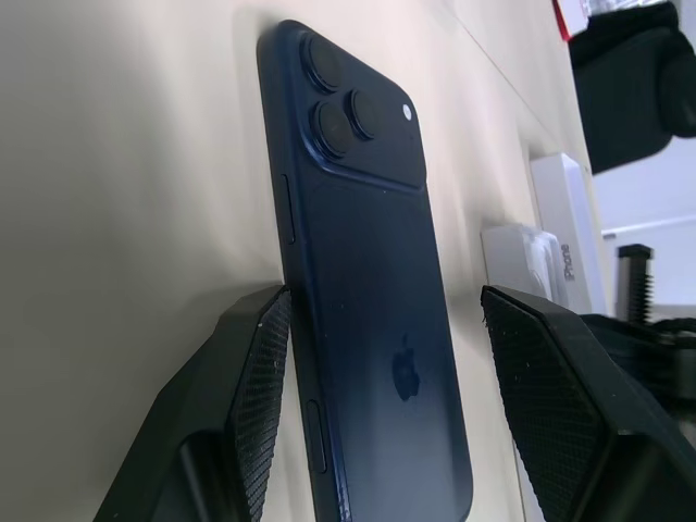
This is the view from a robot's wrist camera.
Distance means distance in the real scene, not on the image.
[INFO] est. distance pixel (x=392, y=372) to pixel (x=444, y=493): 50 millimeters
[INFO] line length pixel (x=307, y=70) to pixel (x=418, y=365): 93 millimeters
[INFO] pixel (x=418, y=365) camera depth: 136 millimeters
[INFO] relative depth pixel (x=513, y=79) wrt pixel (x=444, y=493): 217 millimeters
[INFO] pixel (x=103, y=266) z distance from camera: 75 millimeters
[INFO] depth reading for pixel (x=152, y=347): 78 millimeters
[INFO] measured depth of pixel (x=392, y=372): 122 millimeters
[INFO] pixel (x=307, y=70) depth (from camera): 112 millimeters
